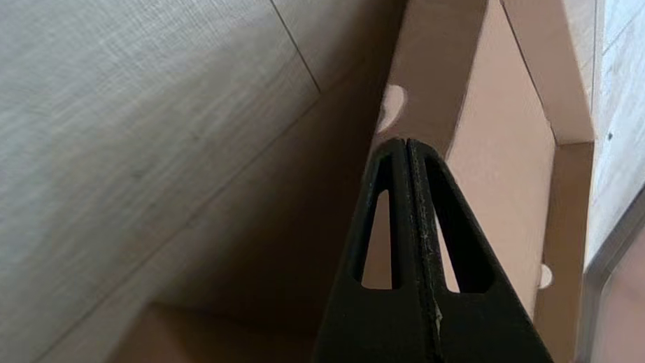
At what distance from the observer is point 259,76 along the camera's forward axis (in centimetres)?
23.7

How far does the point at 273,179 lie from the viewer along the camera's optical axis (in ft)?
0.880

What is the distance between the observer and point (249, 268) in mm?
282

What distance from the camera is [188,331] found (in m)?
0.244

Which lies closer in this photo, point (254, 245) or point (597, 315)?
point (254, 245)

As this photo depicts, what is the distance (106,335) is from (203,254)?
0.058m

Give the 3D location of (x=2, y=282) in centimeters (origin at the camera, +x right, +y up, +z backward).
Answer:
(-12.6, -4.0, -19.2)

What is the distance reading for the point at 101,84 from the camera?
189 mm

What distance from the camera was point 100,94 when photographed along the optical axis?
0.625ft

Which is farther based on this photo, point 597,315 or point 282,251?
point 597,315

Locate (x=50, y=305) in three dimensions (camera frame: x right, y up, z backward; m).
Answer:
(-0.118, -0.054, -0.209)

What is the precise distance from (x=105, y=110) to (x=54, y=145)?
0.075ft

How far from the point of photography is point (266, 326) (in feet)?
1.023

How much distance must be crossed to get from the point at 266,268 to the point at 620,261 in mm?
1135

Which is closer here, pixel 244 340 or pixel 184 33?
pixel 184 33

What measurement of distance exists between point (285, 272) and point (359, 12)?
17.1 cm

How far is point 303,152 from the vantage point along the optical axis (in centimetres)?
27.6
